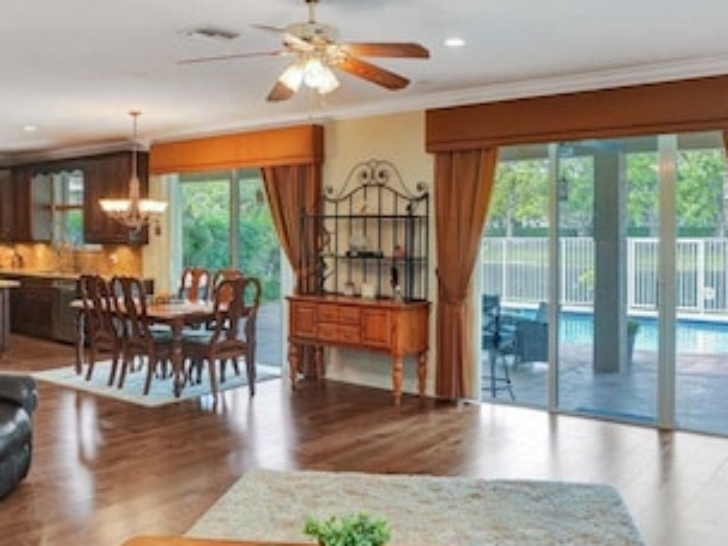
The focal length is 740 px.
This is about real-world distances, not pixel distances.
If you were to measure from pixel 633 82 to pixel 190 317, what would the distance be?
4190mm

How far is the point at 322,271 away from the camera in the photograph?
741cm

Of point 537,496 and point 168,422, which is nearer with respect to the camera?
point 537,496

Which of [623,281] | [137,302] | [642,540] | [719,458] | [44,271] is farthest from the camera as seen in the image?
[44,271]

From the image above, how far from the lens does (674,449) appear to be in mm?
4993

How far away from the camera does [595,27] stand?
166 inches

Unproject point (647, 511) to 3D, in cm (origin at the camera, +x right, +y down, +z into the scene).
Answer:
(149, 124, 391)

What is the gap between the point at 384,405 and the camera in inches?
249

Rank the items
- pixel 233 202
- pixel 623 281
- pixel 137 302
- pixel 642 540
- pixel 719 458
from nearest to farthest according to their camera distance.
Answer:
pixel 642 540 < pixel 719 458 < pixel 623 281 < pixel 137 302 < pixel 233 202

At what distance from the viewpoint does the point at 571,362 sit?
6054 millimetres

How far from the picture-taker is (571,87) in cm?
558

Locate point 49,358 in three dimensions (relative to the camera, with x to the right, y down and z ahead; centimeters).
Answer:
(-361, 96, 866)

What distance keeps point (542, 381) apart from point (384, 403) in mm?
1350

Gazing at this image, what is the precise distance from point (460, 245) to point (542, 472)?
2.31 m

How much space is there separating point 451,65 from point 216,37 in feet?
5.62

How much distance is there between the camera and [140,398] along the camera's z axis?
21.3ft

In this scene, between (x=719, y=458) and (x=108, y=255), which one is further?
(x=108, y=255)

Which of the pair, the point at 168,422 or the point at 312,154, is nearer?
the point at 168,422

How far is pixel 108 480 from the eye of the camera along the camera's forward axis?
446cm

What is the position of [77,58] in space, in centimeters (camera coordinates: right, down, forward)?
(-196, -148, 506)

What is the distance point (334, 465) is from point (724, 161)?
346cm

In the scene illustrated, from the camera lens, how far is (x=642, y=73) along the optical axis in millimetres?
5201

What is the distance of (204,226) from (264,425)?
12.8 feet
